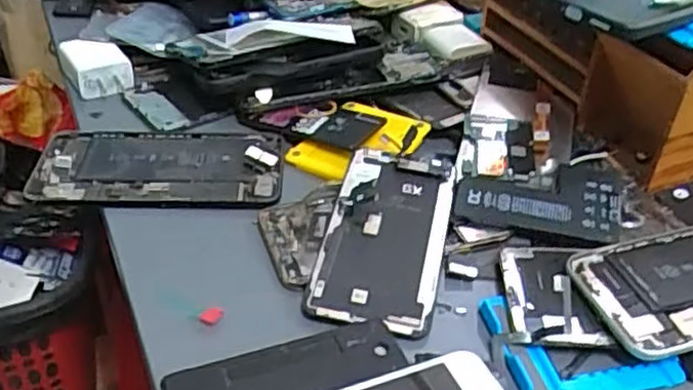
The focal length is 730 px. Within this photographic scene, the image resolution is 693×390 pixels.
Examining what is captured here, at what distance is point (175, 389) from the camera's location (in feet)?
1.066

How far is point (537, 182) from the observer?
45.0 cm

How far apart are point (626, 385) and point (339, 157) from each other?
220 mm

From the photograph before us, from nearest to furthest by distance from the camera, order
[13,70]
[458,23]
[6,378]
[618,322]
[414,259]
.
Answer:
[618,322], [414,259], [458,23], [6,378], [13,70]

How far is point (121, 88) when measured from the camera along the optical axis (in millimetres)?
553

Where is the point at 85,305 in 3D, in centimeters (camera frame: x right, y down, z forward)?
(-32.9, 13.9, 91.9)

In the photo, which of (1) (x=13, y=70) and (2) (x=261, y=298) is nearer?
(2) (x=261, y=298)

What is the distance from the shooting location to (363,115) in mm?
501

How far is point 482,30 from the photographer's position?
59.3cm

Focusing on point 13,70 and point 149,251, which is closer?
point 149,251

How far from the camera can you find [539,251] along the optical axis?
16.23 inches

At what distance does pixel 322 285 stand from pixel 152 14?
0.351 metres

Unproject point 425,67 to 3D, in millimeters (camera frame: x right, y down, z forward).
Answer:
(60, -96, 547)

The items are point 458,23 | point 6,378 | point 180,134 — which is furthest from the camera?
point 6,378

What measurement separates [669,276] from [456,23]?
0.304 m

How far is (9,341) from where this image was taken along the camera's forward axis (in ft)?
2.950

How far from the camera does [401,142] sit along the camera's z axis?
468mm

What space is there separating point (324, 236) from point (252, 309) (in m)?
0.059

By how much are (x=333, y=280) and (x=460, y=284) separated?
0.071 m

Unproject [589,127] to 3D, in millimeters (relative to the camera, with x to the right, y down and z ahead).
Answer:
(169, -47, 507)

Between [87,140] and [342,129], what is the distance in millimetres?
173

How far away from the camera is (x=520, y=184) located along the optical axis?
448 millimetres
